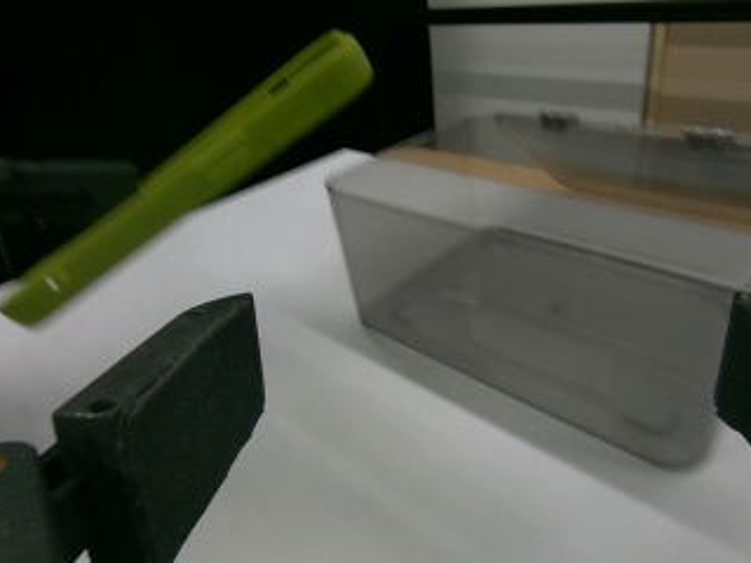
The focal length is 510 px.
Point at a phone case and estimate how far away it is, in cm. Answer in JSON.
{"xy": [200, 158], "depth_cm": 15.5}
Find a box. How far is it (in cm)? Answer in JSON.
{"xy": [559, 317], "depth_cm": 22.1}
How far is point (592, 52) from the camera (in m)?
1.39
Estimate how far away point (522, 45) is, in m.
1.50
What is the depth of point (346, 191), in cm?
31.1
